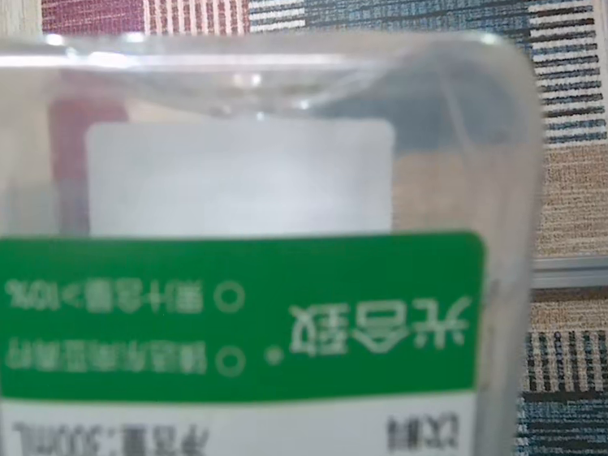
How far back from the lens is the surface at x=355, y=21? Roughly is fine.
It's 65 cm away.
Say how far the surface at x=575, y=419 is from the surface at x=601, y=204. Roughly is fine.
Close to 22 cm.
Q: distance between the surface at x=58, y=2 and the surface at x=572, y=3? Roughly is fine.
It's about 62 cm.
Report the depth value at the surface at x=601, y=204. Roughly is fine.
About 65 cm.
